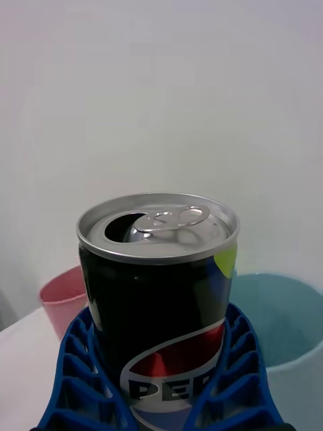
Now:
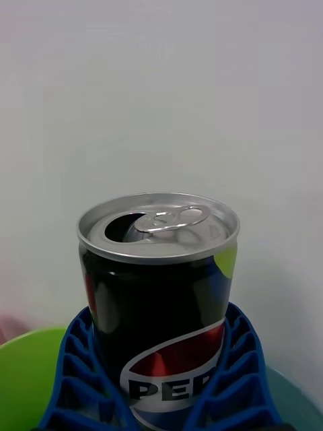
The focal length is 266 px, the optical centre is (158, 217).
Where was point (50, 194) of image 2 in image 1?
[165, 176]
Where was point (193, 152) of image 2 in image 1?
[257, 150]
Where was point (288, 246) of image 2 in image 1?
[312, 206]
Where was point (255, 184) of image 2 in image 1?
[292, 169]
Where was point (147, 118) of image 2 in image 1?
[230, 132]
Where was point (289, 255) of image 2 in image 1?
[313, 211]
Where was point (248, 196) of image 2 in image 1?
[288, 176]
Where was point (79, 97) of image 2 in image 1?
[191, 119]
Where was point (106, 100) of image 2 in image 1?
[207, 121]
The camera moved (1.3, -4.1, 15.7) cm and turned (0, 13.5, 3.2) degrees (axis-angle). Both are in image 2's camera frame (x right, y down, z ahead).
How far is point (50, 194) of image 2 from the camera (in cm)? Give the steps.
In image 1: (165, 176)
Lens distortion: small
Without the rotation = (165, 176) rotated by (0, -13.5, -3.2) degrees = (99, 177)
Disparity in x = 99 - 50 = 49 px
Pixels from centre = 99 - 158 = -59 px
Depth = (focal length × move right - pixels from centre × move ahead) / disparity = (266 × 1.3 - (-59) × 15.7) / 49 = (345.8 - (-926.3)) / 49 = 1272.1 / 49 = 26.0 cm
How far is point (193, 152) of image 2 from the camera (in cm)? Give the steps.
In image 1: (257, 150)
Lens distortion: small
Without the rotation = (257, 150) rotated by (0, -13.5, -3.2) degrees = (187, 150)
Disparity in x = 187 - 193 = -6 px, too small to triangulate
Depth ≈ 18.2 cm
